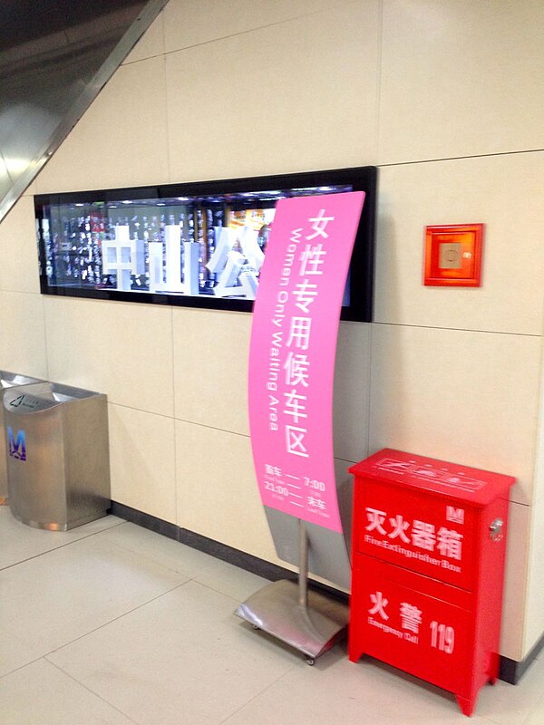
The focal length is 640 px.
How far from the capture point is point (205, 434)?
3.04 m

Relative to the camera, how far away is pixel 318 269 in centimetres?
215

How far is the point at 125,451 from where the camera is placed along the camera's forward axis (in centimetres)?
346

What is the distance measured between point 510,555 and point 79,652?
1.59 metres

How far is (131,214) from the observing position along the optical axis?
3168mm

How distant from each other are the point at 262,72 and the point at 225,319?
1.03 metres

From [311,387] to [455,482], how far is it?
1.83ft

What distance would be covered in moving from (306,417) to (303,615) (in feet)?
2.75

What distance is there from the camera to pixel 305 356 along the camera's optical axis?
2152 mm

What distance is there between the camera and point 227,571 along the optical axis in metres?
2.98

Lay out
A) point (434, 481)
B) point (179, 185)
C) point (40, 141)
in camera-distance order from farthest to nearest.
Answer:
point (40, 141) → point (179, 185) → point (434, 481)

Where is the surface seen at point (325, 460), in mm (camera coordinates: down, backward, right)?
(327, -2139, 179)

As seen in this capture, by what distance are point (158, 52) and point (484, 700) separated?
295 centimetres

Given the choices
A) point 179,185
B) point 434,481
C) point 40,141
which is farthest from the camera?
point 40,141

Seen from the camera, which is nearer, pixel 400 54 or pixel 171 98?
pixel 400 54

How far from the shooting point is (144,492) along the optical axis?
3400 mm

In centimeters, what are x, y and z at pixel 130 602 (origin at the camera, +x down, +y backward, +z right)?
(101, -272, -60)

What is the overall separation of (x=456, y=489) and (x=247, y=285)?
48.1 inches

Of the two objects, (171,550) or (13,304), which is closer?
(171,550)

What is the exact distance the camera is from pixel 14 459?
3471 mm

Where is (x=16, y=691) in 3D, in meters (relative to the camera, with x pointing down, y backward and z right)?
(1.10, -2.15, -0.85)

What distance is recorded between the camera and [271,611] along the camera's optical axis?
2494 millimetres
